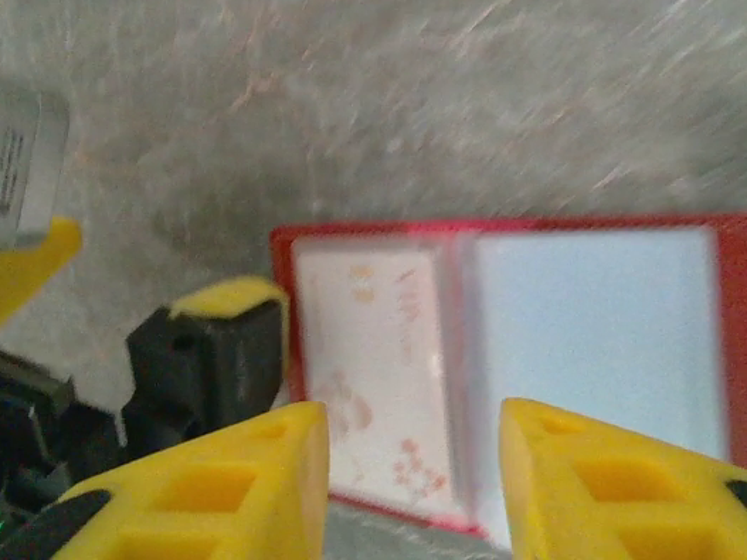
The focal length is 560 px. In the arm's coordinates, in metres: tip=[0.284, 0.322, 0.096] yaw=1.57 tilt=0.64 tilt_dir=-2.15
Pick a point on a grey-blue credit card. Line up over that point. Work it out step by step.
Grey-blue credit card: pixel (603, 349)
Going straight down, the gripper lands at: (553, 311)
Offset right in the picture: about 0.014 m
Offset up in the picture: about -0.009 m
Picture right, in the arm's axes = (cos(yaw), sin(yaw)) = (cos(1.57), sin(1.57)) = (0.001, 1.000)
Picture up, in the arm's axes = (-sin(yaw), cos(yaw)) = (-1.000, 0.001)
Move = offset right * picture right + offset up * picture up = 0.014 * (0.001, 1.000) + (-0.009) * (-1.000, 0.001) = (0.009, 0.014) m
Goal = tip + move = (0.284, 0.322) + (0.009, 0.014) = (0.293, 0.336) m
Length of the move = sqrt(0.009^2 + 0.014^2) = 0.017 m
Lined up before the move (within 0.02 m)? 0.017 < 0.02, so yes
